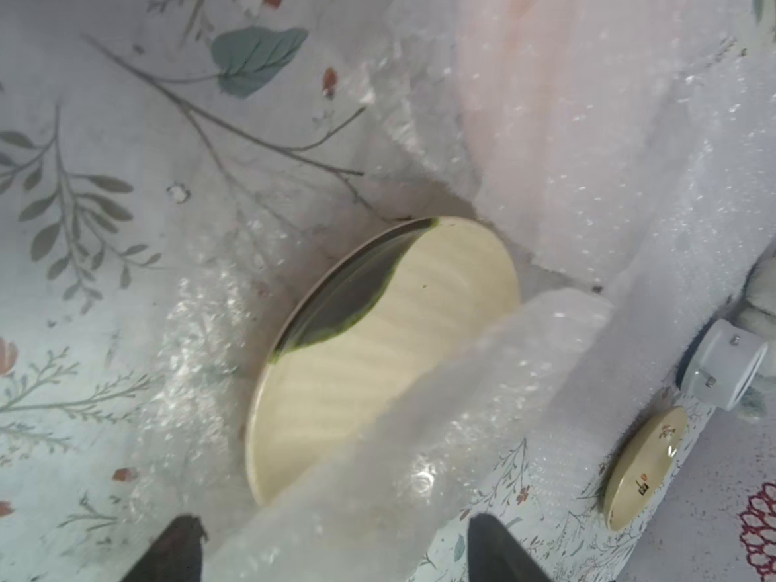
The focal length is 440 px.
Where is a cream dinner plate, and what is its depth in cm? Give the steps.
Location: (422, 288)
Opposite edges: (247, 427), (493, 234)
Size in the image = √((493 - 247)² + (427 - 234)²) = 313 px
True size ≈ 13.1 cm
Depth = focal length · true size / size in the image = 440 · 13.1 / 313 = 18.4 cm
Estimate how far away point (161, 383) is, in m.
0.150
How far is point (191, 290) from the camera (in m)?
0.145
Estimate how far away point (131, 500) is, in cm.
15.9
